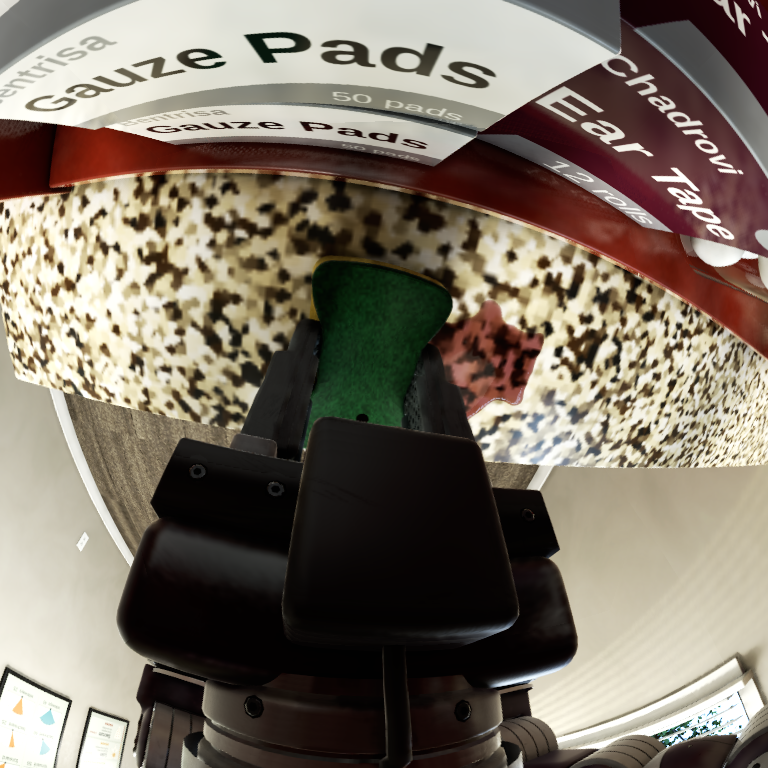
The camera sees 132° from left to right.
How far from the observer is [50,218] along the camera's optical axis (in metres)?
0.132

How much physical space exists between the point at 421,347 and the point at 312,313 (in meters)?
0.056

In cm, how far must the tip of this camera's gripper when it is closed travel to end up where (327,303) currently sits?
3.5

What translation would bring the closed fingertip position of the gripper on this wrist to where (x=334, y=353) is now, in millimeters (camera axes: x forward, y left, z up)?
(-16, 12, 0)

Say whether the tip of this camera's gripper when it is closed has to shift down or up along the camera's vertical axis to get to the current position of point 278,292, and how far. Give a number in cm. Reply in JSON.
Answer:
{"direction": "up", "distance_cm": 3.9}

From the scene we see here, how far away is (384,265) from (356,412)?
0.070m

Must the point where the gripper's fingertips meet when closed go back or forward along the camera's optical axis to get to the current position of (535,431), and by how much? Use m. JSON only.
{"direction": "forward", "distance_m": 0.078}

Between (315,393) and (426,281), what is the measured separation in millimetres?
69

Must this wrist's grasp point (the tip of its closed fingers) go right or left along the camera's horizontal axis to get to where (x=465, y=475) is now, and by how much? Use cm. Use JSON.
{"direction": "right", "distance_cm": 2.2}

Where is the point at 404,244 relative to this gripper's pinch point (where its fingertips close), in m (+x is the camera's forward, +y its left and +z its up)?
(0.013, -0.020, 0.062)

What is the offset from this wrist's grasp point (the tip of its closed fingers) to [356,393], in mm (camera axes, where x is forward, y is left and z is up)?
(-2, 4, -18)

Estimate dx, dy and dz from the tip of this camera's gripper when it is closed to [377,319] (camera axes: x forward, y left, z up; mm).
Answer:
(-18, -6, 14)

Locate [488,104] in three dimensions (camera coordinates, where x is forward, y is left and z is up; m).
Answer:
(0.054, -0.023, 0.062)

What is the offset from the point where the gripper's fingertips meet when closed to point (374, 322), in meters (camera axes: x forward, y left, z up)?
(-0.018, -0.005, 0.013)

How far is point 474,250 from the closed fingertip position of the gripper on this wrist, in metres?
0.087

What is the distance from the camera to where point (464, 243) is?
6.73 inches

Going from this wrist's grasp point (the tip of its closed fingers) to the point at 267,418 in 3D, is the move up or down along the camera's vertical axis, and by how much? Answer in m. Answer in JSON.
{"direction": "down", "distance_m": 0.023}

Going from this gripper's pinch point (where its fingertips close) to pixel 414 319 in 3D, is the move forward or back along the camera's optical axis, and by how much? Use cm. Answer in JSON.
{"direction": "back", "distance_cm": 1.9}

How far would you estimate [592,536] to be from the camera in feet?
3.451

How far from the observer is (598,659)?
761mm
